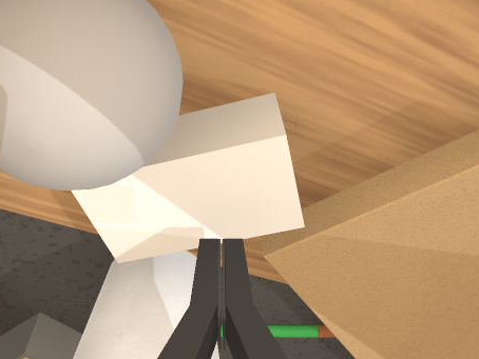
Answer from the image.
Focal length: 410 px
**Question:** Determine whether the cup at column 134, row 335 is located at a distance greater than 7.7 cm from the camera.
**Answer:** Yes.

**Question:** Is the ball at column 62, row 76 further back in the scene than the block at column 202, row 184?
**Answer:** No.

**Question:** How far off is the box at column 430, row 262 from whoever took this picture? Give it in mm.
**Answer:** 208 mm.

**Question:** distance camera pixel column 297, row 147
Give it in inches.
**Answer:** 7.2 in.

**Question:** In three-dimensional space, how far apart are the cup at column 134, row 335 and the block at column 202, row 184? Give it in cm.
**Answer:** 7.3 cm.

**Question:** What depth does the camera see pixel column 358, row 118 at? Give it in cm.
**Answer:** 17.5 cm.

